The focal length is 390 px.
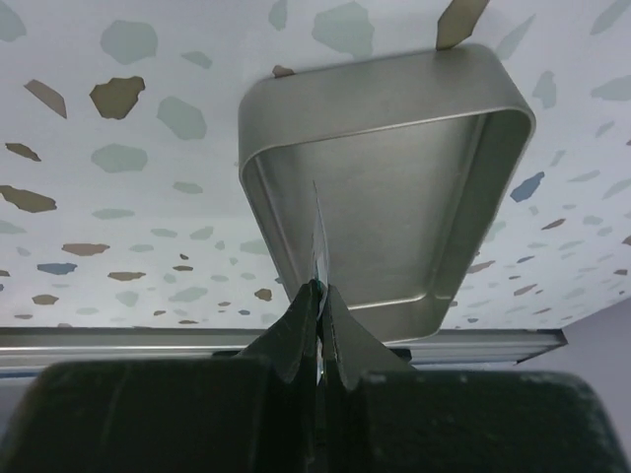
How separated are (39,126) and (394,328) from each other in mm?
228

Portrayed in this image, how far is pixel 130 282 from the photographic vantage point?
21.8cm

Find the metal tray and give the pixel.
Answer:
[384,95]

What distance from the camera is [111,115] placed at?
0.407ft

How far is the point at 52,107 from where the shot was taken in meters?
0.12

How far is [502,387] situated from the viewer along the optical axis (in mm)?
32

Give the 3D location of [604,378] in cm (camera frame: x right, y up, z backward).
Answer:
(29.9, -14.5, -40.7)

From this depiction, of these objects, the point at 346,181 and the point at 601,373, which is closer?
the point at 346,181

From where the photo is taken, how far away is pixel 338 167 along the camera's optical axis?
0.511 feet

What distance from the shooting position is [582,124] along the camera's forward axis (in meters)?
0.15

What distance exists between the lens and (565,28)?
0.382ft

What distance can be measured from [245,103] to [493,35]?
0.259 feet

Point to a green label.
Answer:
(318, 226)

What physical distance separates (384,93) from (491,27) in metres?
0.04

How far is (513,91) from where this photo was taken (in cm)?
10.6

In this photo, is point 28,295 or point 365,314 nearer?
point 28,295

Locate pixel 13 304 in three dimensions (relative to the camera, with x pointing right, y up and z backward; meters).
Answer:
(-0.181, -0.036, -0.223)

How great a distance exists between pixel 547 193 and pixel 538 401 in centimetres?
19.0

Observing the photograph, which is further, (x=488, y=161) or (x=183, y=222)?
(x=183, y=222)
